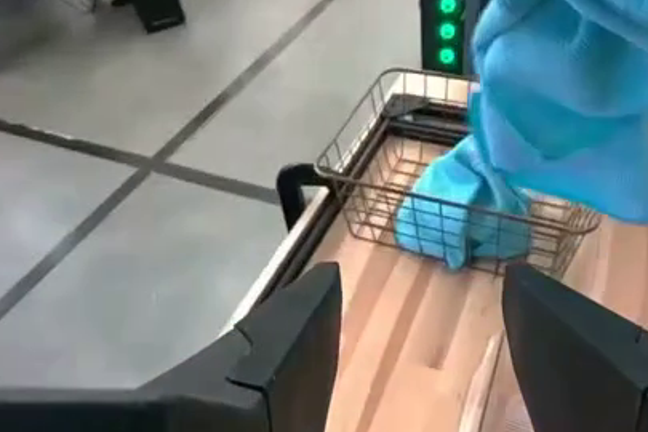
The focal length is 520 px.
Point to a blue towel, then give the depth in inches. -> 463,216, 21 inches
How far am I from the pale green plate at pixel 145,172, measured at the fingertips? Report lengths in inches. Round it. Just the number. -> not in view
